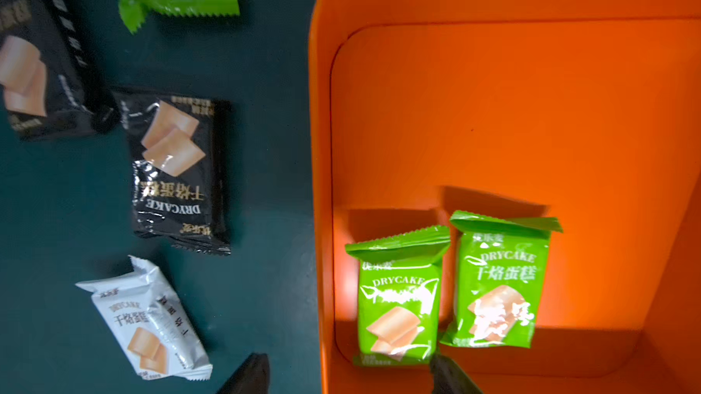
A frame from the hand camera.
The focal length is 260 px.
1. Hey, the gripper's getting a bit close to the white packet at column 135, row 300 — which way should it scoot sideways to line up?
left
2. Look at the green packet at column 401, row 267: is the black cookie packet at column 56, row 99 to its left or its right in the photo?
left
